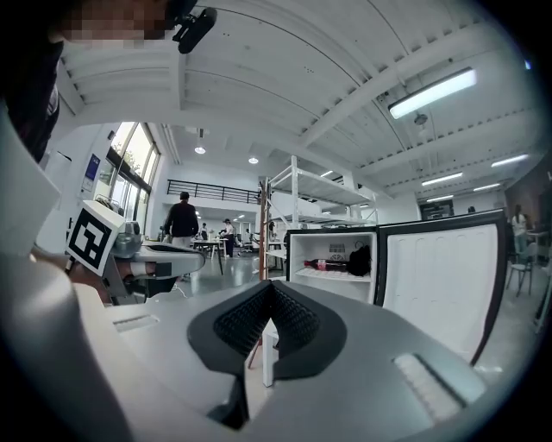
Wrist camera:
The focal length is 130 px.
Query: From where this photo was taken, how far away is the spot at pixel 321,138, in feet? Number only.
Result: 6.6
Query: Compute the depth of the spot at pixel 320,102 in camera coordinates. (Unit: feet) Number only.
Result: 4.3
Query: Is the spot at pixel 335,196 more remote from the camera than the spot at pixel 329,190?
Result: yes
Query: How far is the spot at pixel 374,121 from where the picture was taken, in feet? Number only.
Result: 4.6
Query: Can you tell how far the spot at pixel 344,115 is from the camera, in feet? Number only.
Result: 4.2
Query: Tell me how far into the scene the spot at pixel 298,109 sits, measured from the camera. (Unit: feet) Number only.
Result: 4.8
